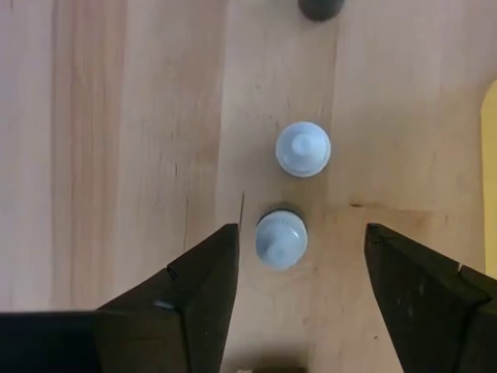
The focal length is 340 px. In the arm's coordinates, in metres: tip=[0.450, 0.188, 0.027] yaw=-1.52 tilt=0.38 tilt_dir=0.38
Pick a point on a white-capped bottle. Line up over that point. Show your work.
White-capped bottle: at (281, 238)
Where the gripper would land: (308, 241)
Gap right in the image: about -0.007 m
Gap up in the image: about 0.002 m
Image right, in the arm's axes = (cos(yaw), sin(yaw)) = (cos(-1.52), sin(-1.52)) = (0.051, -0.999)
Image up, in the arm's axes = (-sin(yaw), cos(yaw)) = (0.999, 0.051)
Move = gap right * image right + gap up * image up = -0.007 * (0.051, -0.999) + 0.002 * (0.999, 0.051) = (0.002, 0.007) m
Target = tip + move = (0.450, 0.188) + (0.002, 0.007) = (0.452, 0.195) m
Distance to move = sqrt(0.002^2 + 0.007^2) = 0.007 m
Lined up before the move (within 0.02 m)? 0.007 < 0.02, so yes
